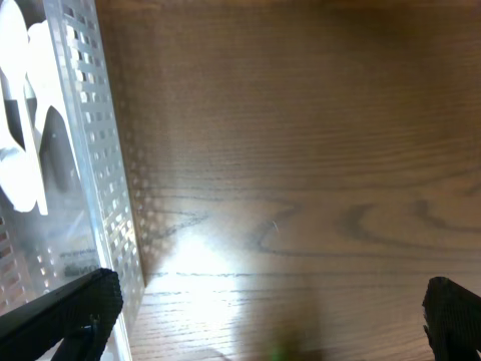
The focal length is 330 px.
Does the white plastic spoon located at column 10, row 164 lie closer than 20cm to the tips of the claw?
No.

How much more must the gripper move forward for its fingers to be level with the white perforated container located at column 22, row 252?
16.4cm or so.

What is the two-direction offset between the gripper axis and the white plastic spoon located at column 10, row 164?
The gripper should go 21.4cm left and 2.8cm down.

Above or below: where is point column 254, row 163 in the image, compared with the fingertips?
Point column 254, row 163 appears above the fingertips in the image.

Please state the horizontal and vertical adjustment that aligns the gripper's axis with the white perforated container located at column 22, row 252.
You'd move 22.4cm left and 11.0cm down.

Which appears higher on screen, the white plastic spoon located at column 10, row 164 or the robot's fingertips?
The white plastic spoon located at column 10, row 164 is higher in the picture.

